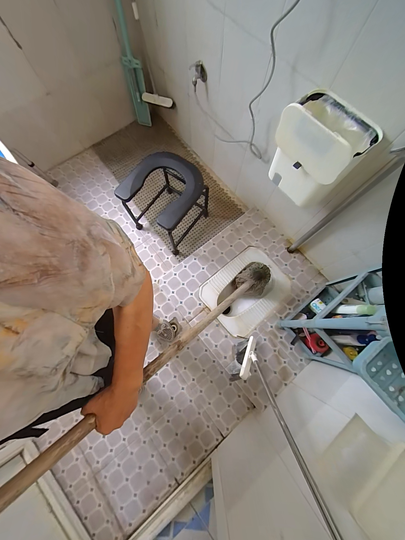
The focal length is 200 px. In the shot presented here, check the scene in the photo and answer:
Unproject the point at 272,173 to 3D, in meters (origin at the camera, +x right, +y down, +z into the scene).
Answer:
(0.299, -0.409, 0.851)

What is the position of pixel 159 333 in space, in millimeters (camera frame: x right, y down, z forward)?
(-249, 368, 1152)

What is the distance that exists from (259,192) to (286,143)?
0.56 metres

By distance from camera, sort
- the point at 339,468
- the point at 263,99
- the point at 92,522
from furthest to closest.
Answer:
the point at 92,522
the point at 263,99
the point at 339,468

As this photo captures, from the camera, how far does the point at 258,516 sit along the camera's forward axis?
594mm

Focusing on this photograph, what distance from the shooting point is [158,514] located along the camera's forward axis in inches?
37.22

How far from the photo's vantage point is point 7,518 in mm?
843

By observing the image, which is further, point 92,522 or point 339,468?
point 92,522

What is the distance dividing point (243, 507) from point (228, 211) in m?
1.42

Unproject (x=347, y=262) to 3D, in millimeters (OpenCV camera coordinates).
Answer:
(736, -39, 1018)

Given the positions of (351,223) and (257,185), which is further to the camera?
(257,185)

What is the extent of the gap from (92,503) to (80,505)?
55mm

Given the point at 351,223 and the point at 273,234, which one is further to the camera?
the point at 273,234

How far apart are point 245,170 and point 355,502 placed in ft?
4.51

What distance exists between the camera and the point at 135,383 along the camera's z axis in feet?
1.28

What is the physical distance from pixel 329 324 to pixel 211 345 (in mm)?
592

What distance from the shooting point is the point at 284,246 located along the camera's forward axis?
128.1 cm

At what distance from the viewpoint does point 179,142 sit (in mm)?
1622

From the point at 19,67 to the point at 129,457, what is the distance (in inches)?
84.12

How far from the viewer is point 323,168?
637mm

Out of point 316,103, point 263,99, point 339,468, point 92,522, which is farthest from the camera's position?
point 92,522

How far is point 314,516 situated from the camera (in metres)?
0.49

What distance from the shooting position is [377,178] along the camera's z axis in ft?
2.14
